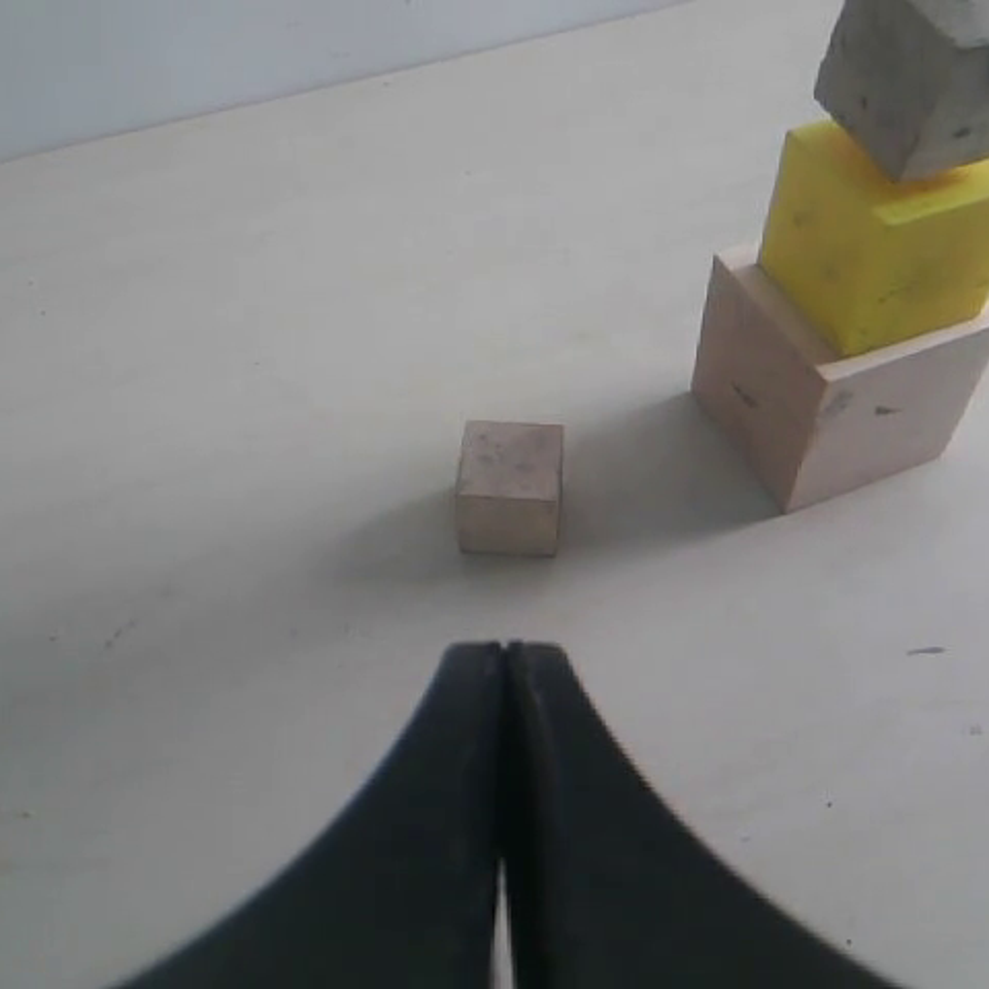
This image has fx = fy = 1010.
The horizontal direction the smallest cube at (509, 474) must move in the image to reach the yellow cube at (880, 258) is right.
In image terms, the vertical direction the yellow cube at (880, 258) must move to reach the smallest cube at (509, 474) is down.
Vertical direction in the photo, the smallest cube at (509, 474) to the small cube at (907, 81): up.
The small cube at (907, 81), when compared with the smallest cube at (509, 474) in the photo, sits on the right.
